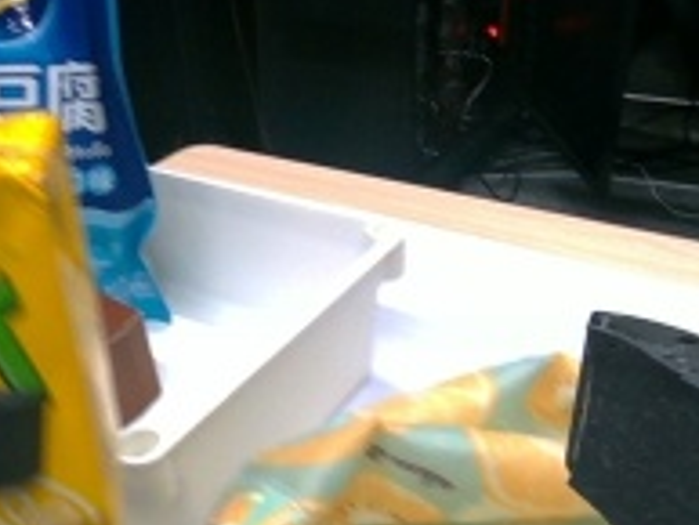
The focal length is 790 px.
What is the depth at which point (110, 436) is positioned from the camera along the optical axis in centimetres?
18.3

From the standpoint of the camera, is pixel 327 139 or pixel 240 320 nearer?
pixel 240 320

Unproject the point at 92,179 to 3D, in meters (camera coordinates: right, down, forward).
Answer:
(-0.135, -0.044, 0.401)

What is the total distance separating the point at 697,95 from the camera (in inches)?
83.18

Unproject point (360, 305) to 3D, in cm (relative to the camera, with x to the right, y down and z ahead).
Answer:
(0.4, 2.0, 37.3)

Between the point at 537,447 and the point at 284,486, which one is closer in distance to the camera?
the point at 284,486

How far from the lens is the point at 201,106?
5.357 ft

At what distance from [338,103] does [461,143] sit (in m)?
0.424

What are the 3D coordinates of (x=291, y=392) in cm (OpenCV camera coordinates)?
(-2.6, 5.6, 33.7)

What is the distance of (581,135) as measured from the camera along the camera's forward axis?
1857 mm

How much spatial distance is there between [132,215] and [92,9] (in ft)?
0.354

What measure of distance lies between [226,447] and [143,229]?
0.164 meters

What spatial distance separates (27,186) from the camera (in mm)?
142

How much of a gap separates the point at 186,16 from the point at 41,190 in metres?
1.482

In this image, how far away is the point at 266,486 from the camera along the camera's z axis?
8.47 inches

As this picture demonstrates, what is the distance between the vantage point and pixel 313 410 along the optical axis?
1.200 ft

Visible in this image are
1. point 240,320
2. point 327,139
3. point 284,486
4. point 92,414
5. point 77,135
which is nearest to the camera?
point 92,414

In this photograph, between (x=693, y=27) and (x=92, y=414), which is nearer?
(x=92, y=414)

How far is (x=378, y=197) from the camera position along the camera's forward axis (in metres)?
0.633

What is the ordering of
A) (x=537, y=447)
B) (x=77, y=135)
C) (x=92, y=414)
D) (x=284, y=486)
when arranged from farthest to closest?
(x=77, y=135)
(x=537, y=447)
(x=284, y=486)
(x=92, y=414)

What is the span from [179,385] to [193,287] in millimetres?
82

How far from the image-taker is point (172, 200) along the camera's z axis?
1.506 feet

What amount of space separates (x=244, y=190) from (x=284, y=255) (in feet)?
0.137
